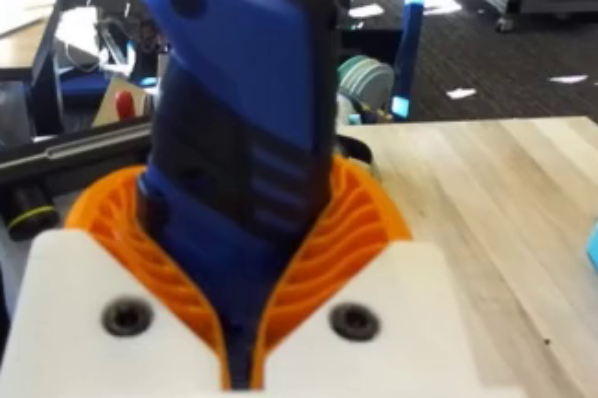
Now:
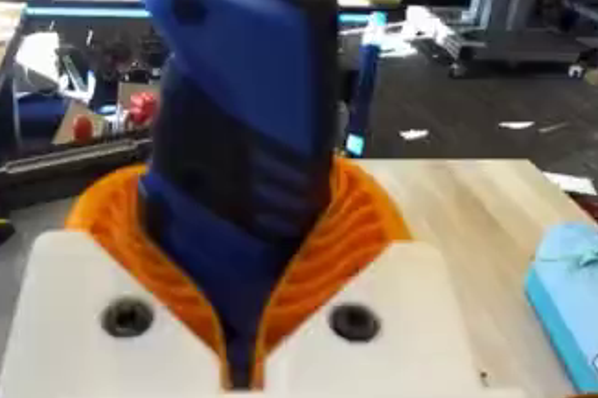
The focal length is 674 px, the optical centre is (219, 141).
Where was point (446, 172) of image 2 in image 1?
[499, 133]
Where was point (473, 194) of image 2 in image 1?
[529, 155]
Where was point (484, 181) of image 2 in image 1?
[540, 141]
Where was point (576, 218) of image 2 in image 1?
out of view
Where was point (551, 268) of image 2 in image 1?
out of view
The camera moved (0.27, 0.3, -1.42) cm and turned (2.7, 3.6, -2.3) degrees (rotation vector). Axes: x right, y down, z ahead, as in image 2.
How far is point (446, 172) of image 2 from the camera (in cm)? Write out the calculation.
In image 1: (499, 133)
Lens distortion: small
Corrected for the turn = (499, 133) rotated by (-2.7, -3.6, 2.3) degrees = (450, 175)
Parallax in x = 450 - 446 = 4 px, too small to triangulate
Depth by eye ~ 100.8 cm
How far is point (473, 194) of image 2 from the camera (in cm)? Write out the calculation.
In image 1: (529, 155)
Lens distortion: small
Corrected for the turn = (529, 155) rotated by (-2.7, -3.6, 2.3) degrees = (478, 197)
Parallax in x = 478 - 473 = 5 px, too small to triangulate
Depth by eye ~ 95.3 cm
